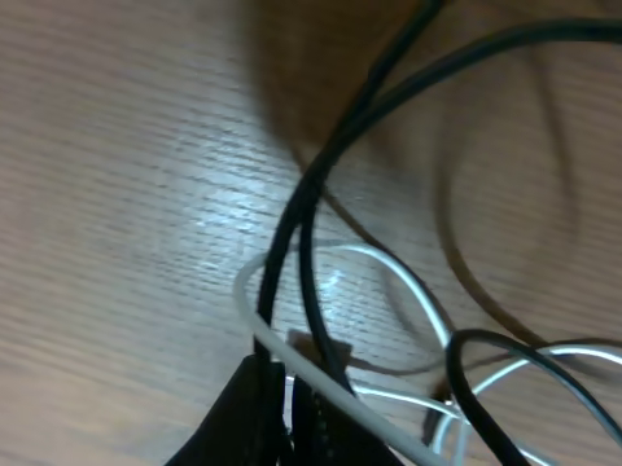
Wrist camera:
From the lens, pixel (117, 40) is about 0.114 m away.
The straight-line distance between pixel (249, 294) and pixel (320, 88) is 0.076 m.
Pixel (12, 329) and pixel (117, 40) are 0.127 m apart.
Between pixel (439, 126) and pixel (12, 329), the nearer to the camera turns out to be pixel (439, 126).
